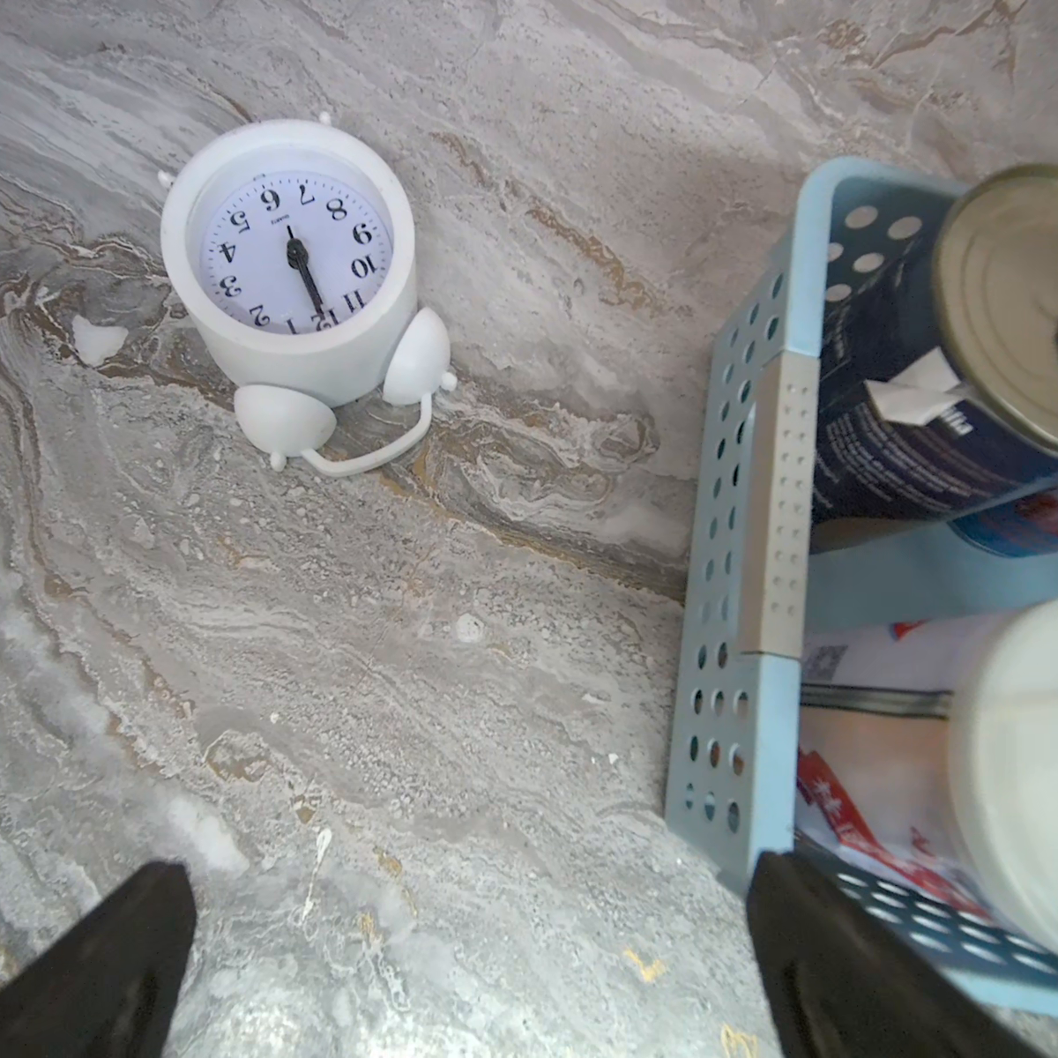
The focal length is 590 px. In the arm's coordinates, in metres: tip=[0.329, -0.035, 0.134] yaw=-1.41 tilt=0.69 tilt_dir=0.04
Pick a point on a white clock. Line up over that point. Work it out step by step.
White clock: at (288, 222)
Where the gripper would land: (437, 765)
Gap right in the picture ≈ -0.058 m
Gap up in the picture ≈ 0.182 m
Picture right, in the arm's axes = (cos(yaw), sin(yaw)) = (cos(-1.41), sin(-1.41)) = (0.160, -0.987)
Picture up, in the arm's axes = (-sin(yaw), cos(yaw)) = (0.987, 0.160)
Move = gap right · picture right + gap up · picture up = -0.058 · (0.160, -0.987) + 0.182 · (0.987, 0.160) = (0.170, 0.086) m
Goal = tip + move = (0.329, -0.035) + (0.170, 0.086) = (0.499, 0.051) m
Distance to move = √(0.170² + 0.086²) = 0.191 m
Lined up already (within 0.02 m)? 0.191 ≥ 0.02, so no
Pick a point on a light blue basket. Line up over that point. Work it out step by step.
Light blue basket: at (918, 575)
Where the gripper would land: (437, 765)
Gap right in the picture ≈ 0.195 m
Gap up in the picture ≈ 0.067 m
Picture right, in the arm's axes = (cos(yaw), sin(yaw)) = (cos(-1.41), sin(-1.41)) = (0.160, -0.987)
Picture up, in the arm's axes = (-sin(yaw), cos(yaw)) = (0.987, 0.160)
Move = gap right · picture right + gap up · picture up = 0.195 · (0.160, -0.987) + 0.067 · (0.987, 0.160) = (0.097, -0.182) m
Goal = tip + move = (0.329, -0.035) + (0.097, -0.182) = (0.426, -0.217) m
Distance to move = √(0.097² + (-0.182)²) = 0.206 m
Lined up already (within 0.02 m)? 0.206 ≥ 0.02, so no
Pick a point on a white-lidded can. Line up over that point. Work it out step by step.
White-lidded can: at (1046, 762)
Where the gripper would land: (437, 765)
Gap right in the picture ≈ 0.106 m
Gap up in the picture ≈ 0.015 m
Picture right, in the arm's axes = (cos(yaw), sin(yaw)) = (cos(-1.41), sin(-1.41)) = (0.160, -0.987)
Picture up, in the arm's axes = (-sin(yaw), cos(yaw)) = (0.987, 0.160)
Move = gap right · picture right + gap up · picture up = 0.106 · (0.160, -0.987) + 0.015 · (0.987, 0.160) = (0.032, -0.102) m
Goal = tip + move = (0.329, -0.035) + (0.032, -0.102) = (0.361, -0.137) m
Distance to move = √(0.032² + (-0.102)²) = 0.107 m
Lined up already (within 0.02 m)? 0.107 ≥ 0.02, so no
